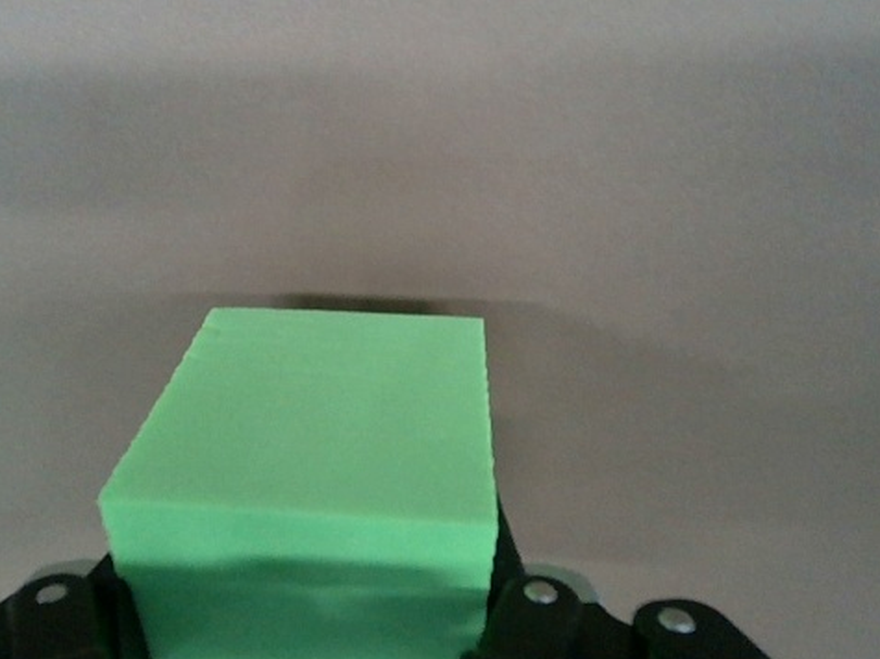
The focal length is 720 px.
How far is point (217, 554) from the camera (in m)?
0.113
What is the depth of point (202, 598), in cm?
11.7
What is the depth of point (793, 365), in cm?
16.6
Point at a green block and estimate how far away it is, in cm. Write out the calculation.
Pixel: (301, 497)
Opposite edges: (102, 509), (495, 509)
Span in the image = 495 - 102 = 393 px
True span: about 6.1 cm
Distance from the camera = focal length * true span / span in the image = 720 * 6.1 / 393 = 11.2 cm
